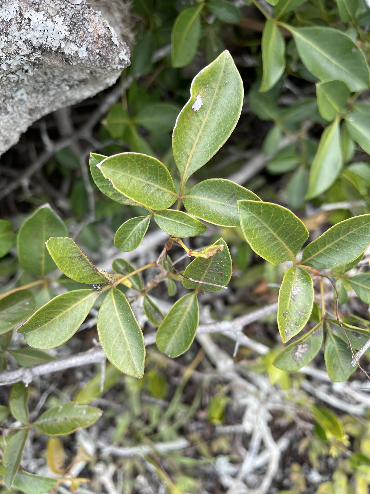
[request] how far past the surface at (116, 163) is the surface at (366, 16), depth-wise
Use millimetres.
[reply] 67 mm
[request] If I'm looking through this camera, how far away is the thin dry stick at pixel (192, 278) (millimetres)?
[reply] 176 mm
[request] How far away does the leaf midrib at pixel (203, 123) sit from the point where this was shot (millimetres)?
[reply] 164 mm
